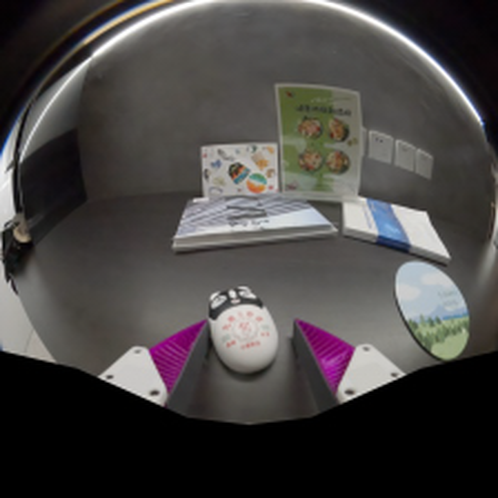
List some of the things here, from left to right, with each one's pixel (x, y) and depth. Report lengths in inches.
- white book: [221, 221], 15.3 in
- white computer mouse: [243, 332], 5.5 in
- white card with colorful drawings: [252, 167], 20.0 in
- green food menu: [321, 134], 15.4 in
- white wall socket: [381, 147], 16.6 in
- white book: [414, 232], 13.0 in

